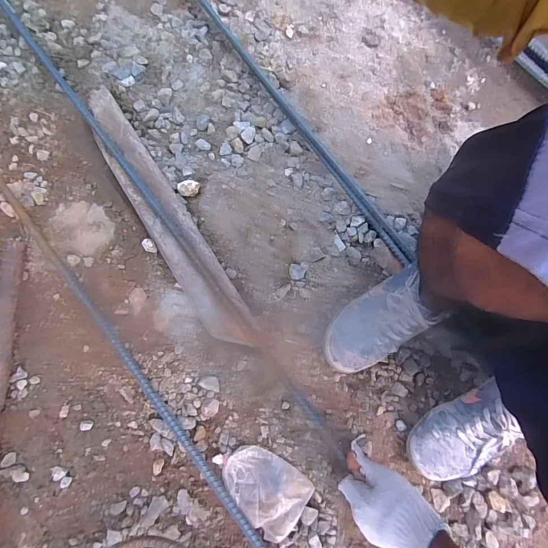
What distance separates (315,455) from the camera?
55.3cm

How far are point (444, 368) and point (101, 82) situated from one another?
0.883 metres

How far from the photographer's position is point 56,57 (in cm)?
73.0

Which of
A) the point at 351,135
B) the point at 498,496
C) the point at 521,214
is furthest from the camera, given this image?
the point at 351,135

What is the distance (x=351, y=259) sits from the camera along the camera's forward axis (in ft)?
2.095

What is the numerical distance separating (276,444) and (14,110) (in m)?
0.821

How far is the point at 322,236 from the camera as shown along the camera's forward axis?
650 mm

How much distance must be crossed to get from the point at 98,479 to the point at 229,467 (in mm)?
200

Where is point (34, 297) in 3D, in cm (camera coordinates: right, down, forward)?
(-42.3, 4.1, 60.2)

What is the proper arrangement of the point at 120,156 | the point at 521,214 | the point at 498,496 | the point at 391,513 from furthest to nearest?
the point at 120,156 → the point at 498,496 → the point at 391,513 → the point at 521,214

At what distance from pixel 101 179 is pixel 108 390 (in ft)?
1.295

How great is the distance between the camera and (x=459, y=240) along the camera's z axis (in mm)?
178

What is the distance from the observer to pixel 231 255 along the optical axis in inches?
24.86

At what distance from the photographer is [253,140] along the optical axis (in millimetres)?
687

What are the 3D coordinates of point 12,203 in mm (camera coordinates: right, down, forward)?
(-494, -133, 645)

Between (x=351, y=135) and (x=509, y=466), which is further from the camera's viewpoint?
(x=351, y=135)

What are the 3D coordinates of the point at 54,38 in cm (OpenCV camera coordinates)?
(-48.5, -52.1, 75.4)

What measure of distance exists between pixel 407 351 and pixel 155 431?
1.454 ft

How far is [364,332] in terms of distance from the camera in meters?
0.562

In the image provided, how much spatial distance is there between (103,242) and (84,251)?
37 millimetres

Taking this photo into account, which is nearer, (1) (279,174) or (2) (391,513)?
(2) (391,513)

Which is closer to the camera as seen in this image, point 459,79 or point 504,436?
point 504,436

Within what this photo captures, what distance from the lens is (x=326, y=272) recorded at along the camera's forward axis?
63.3cm
